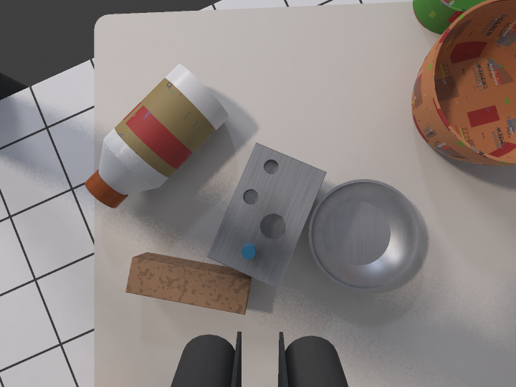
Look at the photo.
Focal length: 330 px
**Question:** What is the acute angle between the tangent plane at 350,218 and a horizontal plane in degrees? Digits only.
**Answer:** 0

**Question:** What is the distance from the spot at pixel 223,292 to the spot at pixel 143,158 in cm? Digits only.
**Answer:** 11.5

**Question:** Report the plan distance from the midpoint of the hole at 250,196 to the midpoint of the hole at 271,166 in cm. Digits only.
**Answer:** 2.4

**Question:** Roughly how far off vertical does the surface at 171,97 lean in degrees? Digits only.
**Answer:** 84

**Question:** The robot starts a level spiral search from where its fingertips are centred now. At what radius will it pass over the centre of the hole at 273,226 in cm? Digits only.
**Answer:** 2.3

